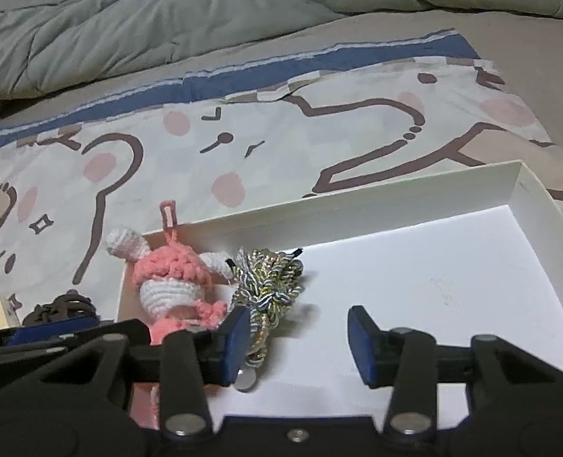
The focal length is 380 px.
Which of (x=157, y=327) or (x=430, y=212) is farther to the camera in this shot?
(x=430, y=212)

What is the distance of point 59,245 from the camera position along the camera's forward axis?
0.34 m

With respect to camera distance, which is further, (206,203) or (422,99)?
(422,99)

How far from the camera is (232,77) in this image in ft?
1.59

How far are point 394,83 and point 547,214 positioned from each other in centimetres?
23.9

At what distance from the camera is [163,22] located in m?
0.54

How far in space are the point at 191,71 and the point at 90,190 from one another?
0.25m

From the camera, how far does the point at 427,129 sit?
0.35 meters

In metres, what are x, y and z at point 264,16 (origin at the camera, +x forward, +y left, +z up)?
(0.546, 0.031, 0.337)

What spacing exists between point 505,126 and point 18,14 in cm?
83.5

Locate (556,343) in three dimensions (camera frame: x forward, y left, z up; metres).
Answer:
(0.209, -0.190, -0.083)

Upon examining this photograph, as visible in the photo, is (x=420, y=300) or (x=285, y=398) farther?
(x=420, y=300)

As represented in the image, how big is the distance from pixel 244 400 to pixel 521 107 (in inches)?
15.54

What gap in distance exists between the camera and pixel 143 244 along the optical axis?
265mm

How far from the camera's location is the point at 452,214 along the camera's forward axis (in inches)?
11.32

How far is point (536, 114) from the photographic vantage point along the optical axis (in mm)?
366

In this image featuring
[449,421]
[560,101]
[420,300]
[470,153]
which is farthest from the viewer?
[560,101]

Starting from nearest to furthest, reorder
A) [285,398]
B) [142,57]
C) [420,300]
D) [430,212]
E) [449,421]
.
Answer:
1. [449,421]
2. [285,398]
3. [420,300]
4. [430,212]
5. [142,57]

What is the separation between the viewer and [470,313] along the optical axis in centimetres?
23.9

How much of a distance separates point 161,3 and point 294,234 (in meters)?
0.49

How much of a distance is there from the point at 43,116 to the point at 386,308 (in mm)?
605

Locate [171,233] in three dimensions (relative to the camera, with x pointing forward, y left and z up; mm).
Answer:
(272, 80, -4)

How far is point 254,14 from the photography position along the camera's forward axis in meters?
0.54
